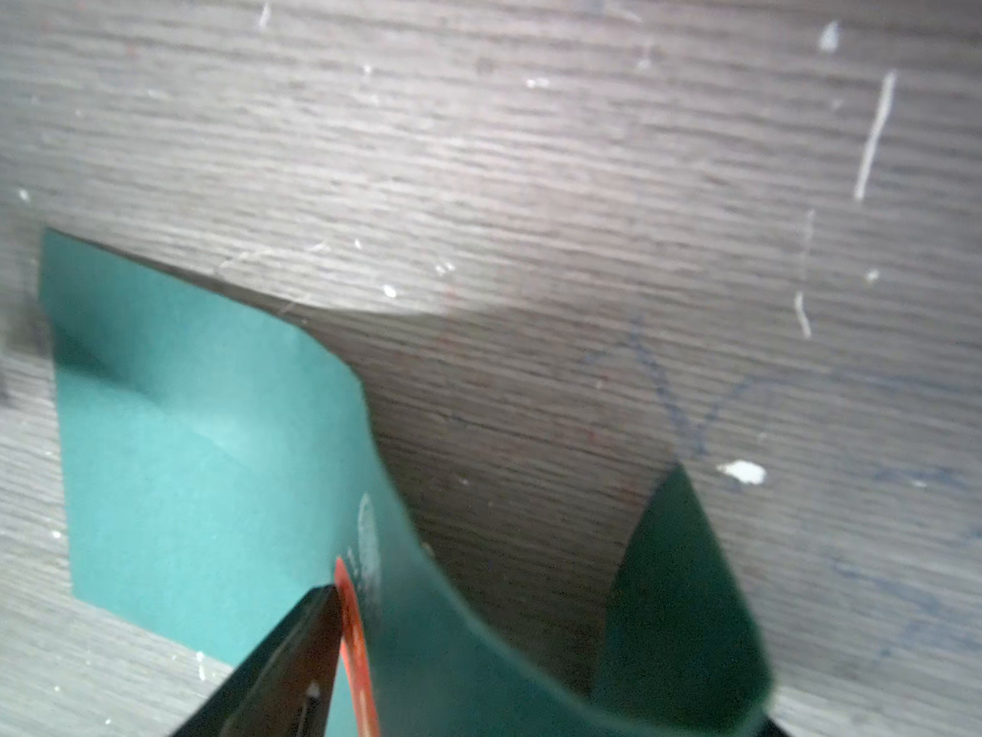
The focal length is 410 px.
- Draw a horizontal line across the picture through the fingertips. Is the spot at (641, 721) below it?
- Yes
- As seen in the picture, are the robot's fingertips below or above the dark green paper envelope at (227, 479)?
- Below
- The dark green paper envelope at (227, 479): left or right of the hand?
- Left
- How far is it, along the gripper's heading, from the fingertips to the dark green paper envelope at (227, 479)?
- 0.02 metres
